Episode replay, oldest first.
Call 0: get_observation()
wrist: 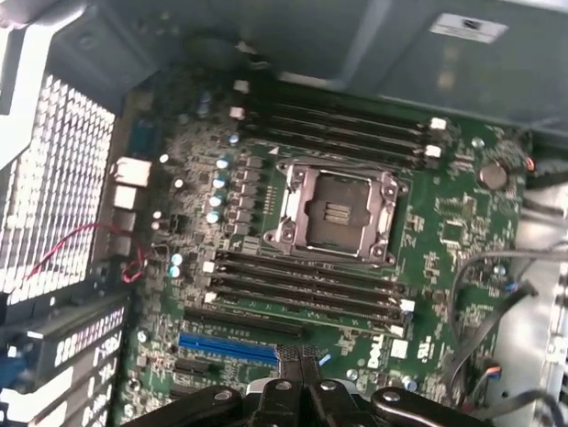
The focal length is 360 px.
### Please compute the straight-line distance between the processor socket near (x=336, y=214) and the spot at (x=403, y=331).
about 104 millimeters

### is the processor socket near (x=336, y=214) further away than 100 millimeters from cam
yes

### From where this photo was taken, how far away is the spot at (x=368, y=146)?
about 280 millimeters

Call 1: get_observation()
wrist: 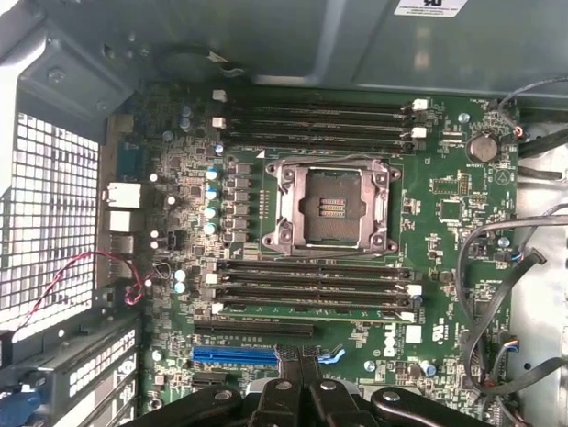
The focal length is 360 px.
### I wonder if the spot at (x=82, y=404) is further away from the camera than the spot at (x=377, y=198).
no

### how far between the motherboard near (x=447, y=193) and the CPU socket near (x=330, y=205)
about 91 millimeters

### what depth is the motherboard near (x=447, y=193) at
about 281 millimeters

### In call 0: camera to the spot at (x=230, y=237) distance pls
about 280 millimeters

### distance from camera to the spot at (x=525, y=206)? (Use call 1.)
about 297 millimeters

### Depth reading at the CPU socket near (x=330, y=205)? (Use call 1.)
about 278 millimeters

